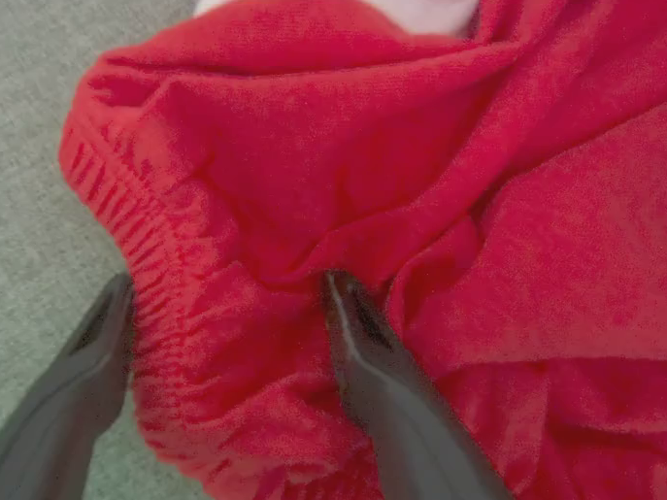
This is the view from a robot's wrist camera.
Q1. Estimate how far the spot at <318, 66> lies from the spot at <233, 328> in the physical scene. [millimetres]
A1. roughly 56 millimetres

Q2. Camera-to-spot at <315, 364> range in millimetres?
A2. roughly 101 millimetres

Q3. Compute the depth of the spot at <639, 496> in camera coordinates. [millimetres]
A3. roughly 113 millimetres

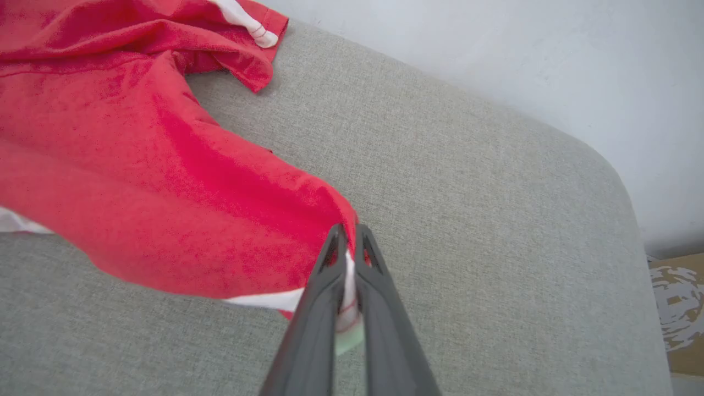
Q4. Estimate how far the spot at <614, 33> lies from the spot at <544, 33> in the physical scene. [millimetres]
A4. roughly 70 millimetres

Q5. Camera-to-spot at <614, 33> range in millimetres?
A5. roughly 280 millimetres

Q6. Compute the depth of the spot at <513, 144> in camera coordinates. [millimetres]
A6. roughly 268 millimetres

